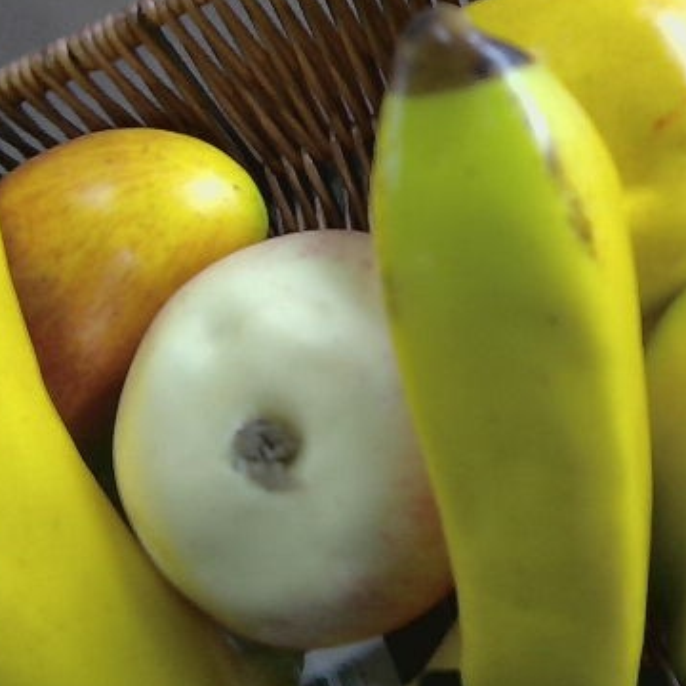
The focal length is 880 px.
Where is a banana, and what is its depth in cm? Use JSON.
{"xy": [500, 227], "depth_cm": 9.5}
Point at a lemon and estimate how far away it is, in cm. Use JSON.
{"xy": [660, 56], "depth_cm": 14.3}
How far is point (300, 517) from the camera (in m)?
0.14
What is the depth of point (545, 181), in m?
0.10
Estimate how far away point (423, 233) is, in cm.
9.8
